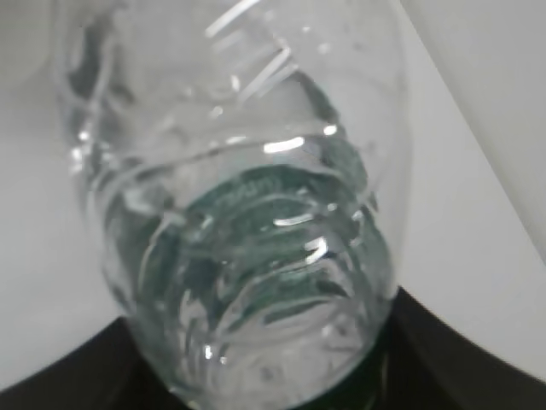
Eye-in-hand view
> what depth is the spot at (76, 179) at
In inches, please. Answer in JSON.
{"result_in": 9.1}
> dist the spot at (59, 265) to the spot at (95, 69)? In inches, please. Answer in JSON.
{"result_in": 4.6}
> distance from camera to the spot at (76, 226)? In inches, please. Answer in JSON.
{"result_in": 9.2}
